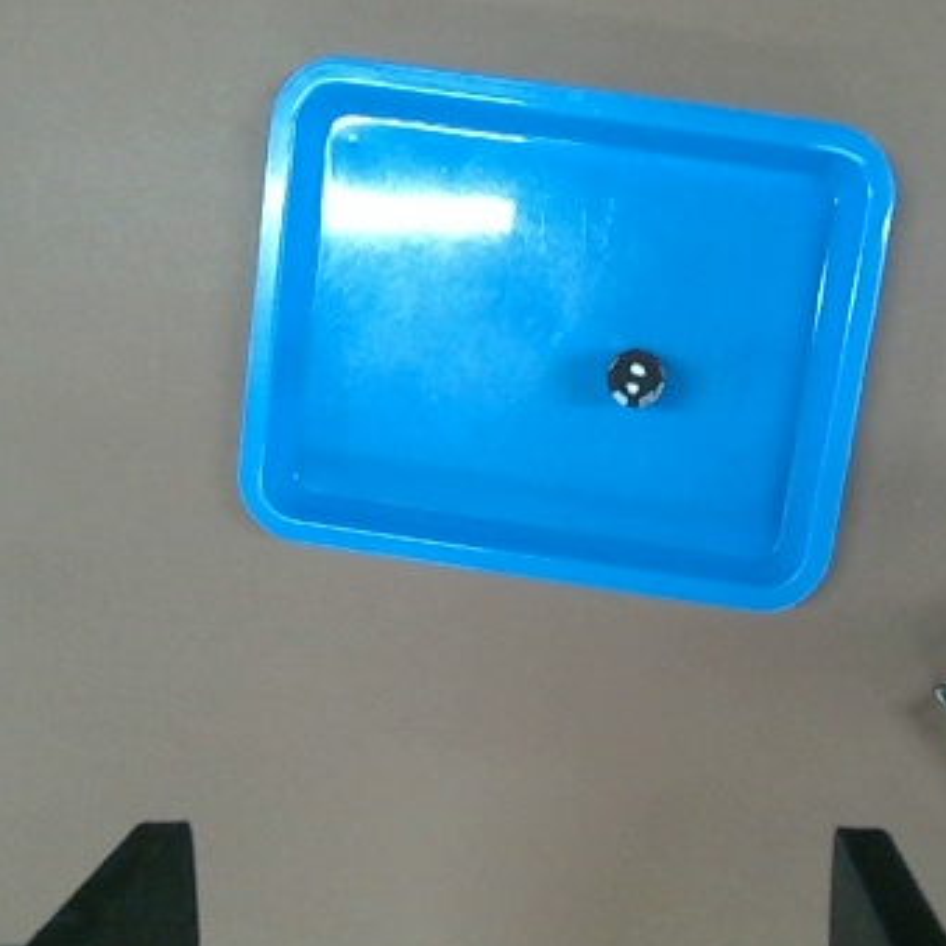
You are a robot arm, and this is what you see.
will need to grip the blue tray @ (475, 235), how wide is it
33.2 centimetres
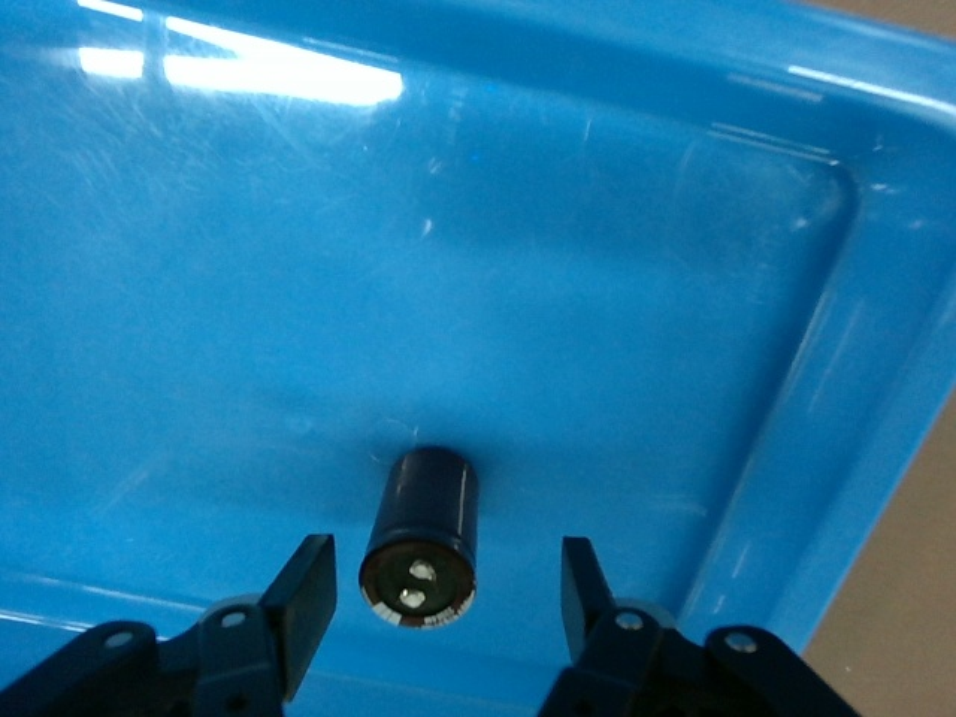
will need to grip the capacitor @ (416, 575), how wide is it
2.7 centimetres
